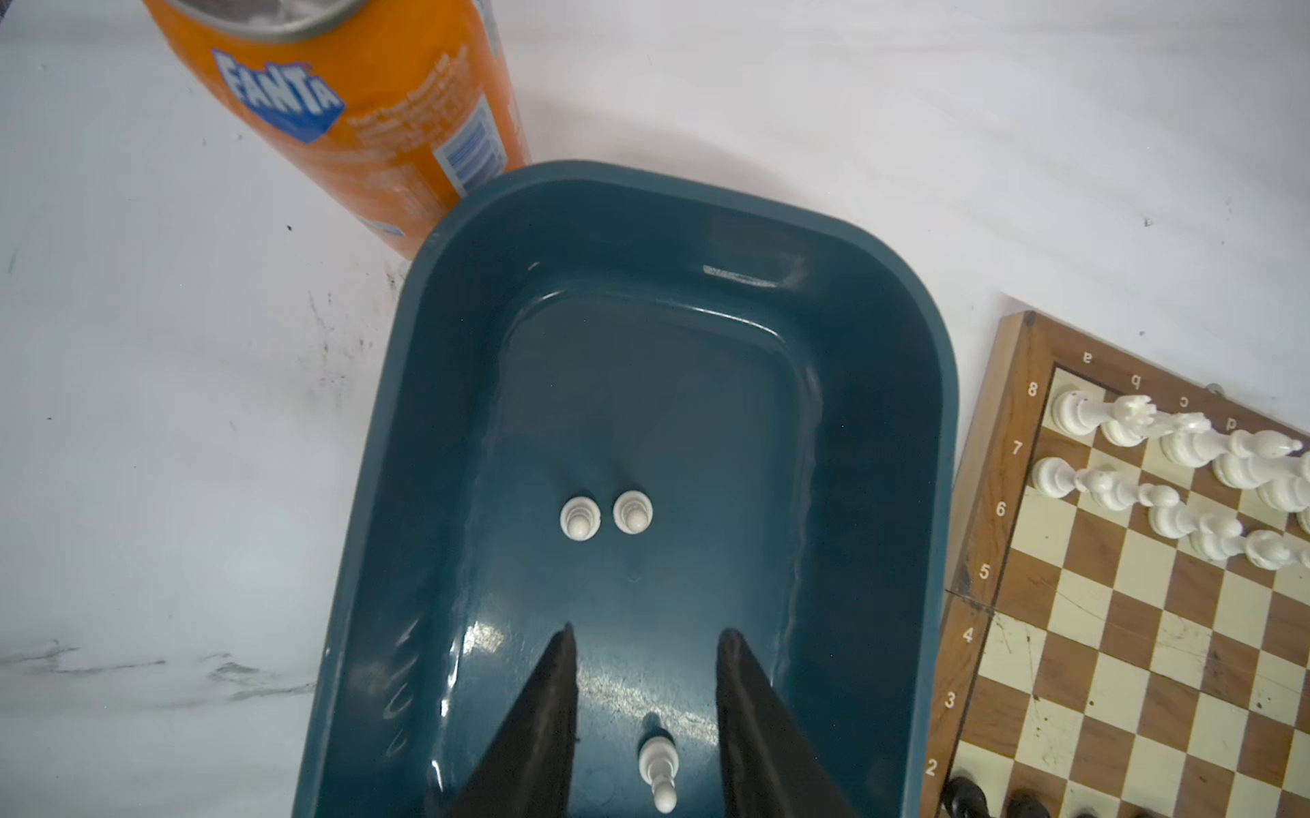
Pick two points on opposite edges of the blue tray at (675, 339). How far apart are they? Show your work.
Actual span ≈ 16.5 cm
Edges: (358, 480), (944, 546)
Span in pixels = sqrt((944 - 358)^2 + (546 - 480)^2) = 590 px
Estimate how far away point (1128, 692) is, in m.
0.194
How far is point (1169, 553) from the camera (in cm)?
20.1
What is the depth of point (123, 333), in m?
0.175
